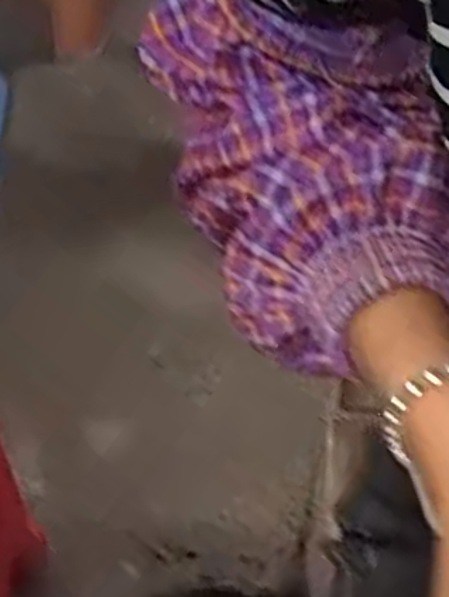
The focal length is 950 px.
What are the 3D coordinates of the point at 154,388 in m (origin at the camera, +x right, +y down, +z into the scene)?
(-0.083, 0.108, 1.155)

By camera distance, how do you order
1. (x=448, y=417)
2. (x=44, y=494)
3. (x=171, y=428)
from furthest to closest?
(x=171, y=428) → (x=44, y=494) → (x=448, y=417)

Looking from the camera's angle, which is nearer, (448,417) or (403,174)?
(448,417)

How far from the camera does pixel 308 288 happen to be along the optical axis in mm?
334

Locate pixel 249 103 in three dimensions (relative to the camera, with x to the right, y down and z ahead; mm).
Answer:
(9, -71, 344)

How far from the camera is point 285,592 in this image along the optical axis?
36.96 inches

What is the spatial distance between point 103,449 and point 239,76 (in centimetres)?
78.8

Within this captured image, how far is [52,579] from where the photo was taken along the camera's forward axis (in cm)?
92.2

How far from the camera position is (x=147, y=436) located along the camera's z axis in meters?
1.11

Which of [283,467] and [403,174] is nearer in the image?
[403,174]

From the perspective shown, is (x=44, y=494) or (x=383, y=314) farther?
(x=44, y=494)

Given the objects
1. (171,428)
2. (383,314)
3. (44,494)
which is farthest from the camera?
(171,428)

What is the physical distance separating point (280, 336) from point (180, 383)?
0.81 m

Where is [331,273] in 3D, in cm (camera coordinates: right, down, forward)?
(3.7, -0.9, 32.3)

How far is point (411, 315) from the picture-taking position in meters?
0.30

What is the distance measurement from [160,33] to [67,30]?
0.97m

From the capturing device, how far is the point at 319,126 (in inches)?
13.21

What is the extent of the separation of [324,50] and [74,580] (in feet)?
2.34

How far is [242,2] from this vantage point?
336 millimetres

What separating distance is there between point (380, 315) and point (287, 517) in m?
0.70

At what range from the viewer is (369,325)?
308 millimetres

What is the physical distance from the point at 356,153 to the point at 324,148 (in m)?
0.01

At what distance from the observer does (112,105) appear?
3.930 ft
